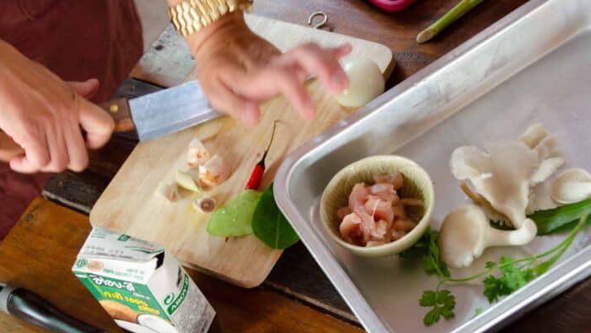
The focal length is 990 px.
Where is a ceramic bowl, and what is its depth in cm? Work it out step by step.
Location: (364, 175)
Edge pixels: (320, 209), (433, 191)
Size in the image = √((433 - 320)² + (209 - 191)²) = 114 px
Actual size ≈ 9.3 cm
Depth = focal length · actual size / size in the image = 990 · 9.3 / 114 = 80.8 cm
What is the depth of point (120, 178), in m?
0.928
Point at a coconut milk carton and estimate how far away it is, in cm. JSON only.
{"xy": [144, 290], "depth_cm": 73.7}
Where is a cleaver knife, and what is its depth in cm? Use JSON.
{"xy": [140, 115], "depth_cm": 93.2}
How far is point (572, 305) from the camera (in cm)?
75.9
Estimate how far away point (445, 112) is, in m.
0.878
